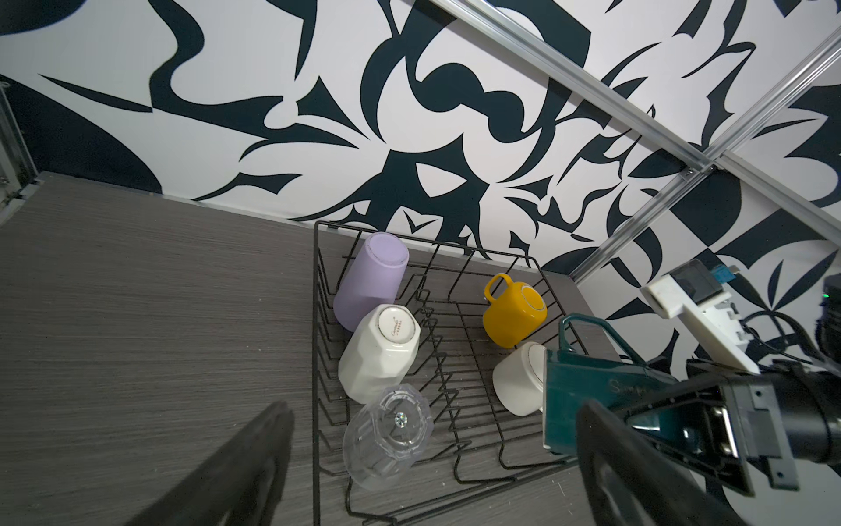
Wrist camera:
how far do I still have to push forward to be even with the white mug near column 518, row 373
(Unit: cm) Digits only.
26.1
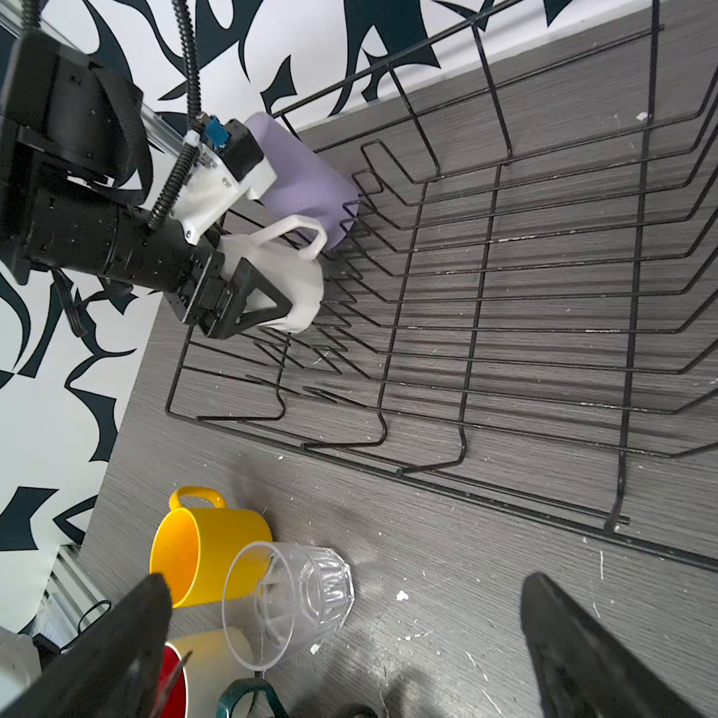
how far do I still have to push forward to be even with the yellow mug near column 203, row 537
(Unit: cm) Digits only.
19.0
